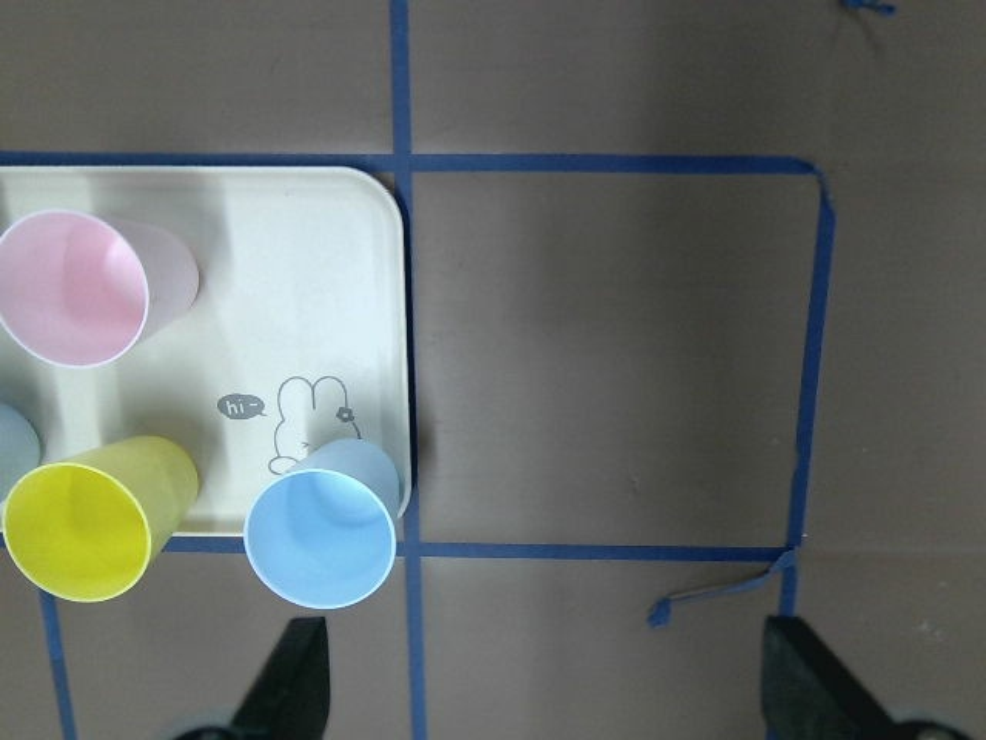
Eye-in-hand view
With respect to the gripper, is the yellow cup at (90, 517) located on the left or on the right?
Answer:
Left for the yellow cup at (90, 517).
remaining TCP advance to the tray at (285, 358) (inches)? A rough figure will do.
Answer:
About 11 in, forward only.
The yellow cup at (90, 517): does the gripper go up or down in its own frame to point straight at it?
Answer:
Go down.
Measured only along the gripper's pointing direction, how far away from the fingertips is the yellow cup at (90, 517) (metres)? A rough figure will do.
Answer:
0.24 m in the pointing direction.
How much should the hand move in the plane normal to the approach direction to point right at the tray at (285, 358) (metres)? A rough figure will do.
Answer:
Go 0.14 m left and 0.04 m up.
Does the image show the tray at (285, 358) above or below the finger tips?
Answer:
In the image, the tray at (285, 358) is above the finger tips.
